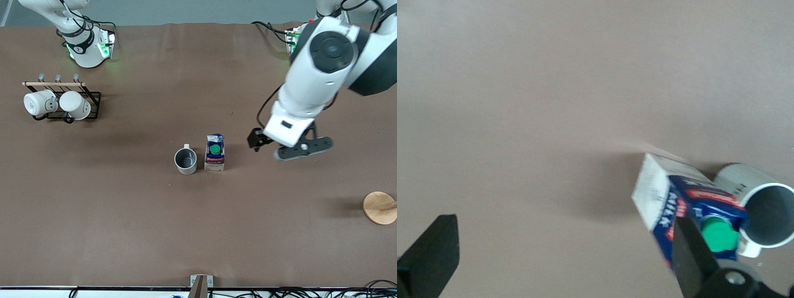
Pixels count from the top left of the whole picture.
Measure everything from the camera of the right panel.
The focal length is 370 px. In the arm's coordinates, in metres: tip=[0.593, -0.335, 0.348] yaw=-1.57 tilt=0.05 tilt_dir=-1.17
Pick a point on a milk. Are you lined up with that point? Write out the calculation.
Milk: pixel (684, 206)
Going straight down, the gripper lands at: (570, 126)
Error right in the image: about 0.114 m
Error up in the image: about -0.059 m
Image right, in the arm's axes = (cos(yaw), sin(yaw)) = (cos(-1.57), sin(-1.57)) = (0.001, -1.000)
Image up, in the arm's axes = (-sin(yaw), cos(yaw)) = (1.000, 0.001)
Move = error right * image right + error up * image up = 0.114 * (0.001, -1.000) + (-0.059) * (1.000, 0.001) = (-0.059, -0.114) m
Goal = tip + move = (0.593, -0.335) + (-0.059, -0.114) = (0.534, -0.449) m
Length of the move = sqrt((-0.059)^2 + (-0.114)^2) = 0.128 m
Lined up (within 0.02 m)? 0.128 >= 0.02, so no
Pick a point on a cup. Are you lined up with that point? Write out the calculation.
Cup: pixel (768, 211)
Going straight down, the gripper lands at: (570, 126)
Error right in the image: about 0.269 m
Error up in the image: about -0.117 m
Image right, in the arm's axes = (cos(yaw), sin(yaw)) = (cos(-1.57), sin(-1.57)) = (0.001, -1.000)
Image up, in the arm's axes = (-sin(yaw), cos(yaw)) = (1.000, 0.001)
Move = error right * image right + error up * image up = 0.269 * (0.001, -1.000) + (-0.117) * (1.000, 0.001) = (-0.117, -0.269) m
Goal = tip + move = (0.593, -0.335) + (-0.117, -0.269) = (0.476, -0.604) m
Length of the move = sqrt((-0.117)^2 + (-0.269)^2) = 0.293 m
Lined up (within 0.02 m)? 0.293 >= 0.02, so no
